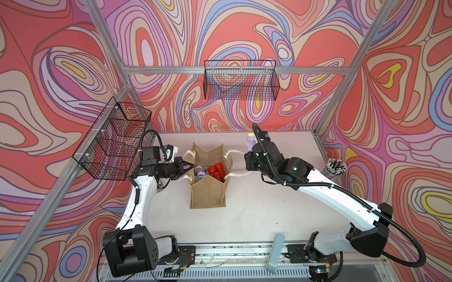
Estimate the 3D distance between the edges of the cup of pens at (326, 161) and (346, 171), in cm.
9.8
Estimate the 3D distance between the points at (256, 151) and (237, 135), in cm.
74.3
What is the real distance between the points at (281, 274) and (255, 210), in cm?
27.6
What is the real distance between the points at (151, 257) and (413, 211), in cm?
87.8
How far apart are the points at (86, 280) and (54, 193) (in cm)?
40.2
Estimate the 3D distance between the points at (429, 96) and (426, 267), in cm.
57.4
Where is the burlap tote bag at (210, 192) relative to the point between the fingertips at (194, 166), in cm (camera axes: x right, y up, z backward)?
7.3, -12.7, -2.4
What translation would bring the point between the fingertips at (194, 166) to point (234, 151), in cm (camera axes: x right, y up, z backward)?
18.5, 6.5, -3.6
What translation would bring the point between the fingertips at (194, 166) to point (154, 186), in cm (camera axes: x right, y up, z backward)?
-8.3, -4.2, 23.4
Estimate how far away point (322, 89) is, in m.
1.011
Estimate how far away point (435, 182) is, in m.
0.554
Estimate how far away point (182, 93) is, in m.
1.032
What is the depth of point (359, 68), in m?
0.873
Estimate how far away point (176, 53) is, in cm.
86.7
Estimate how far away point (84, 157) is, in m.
0.628
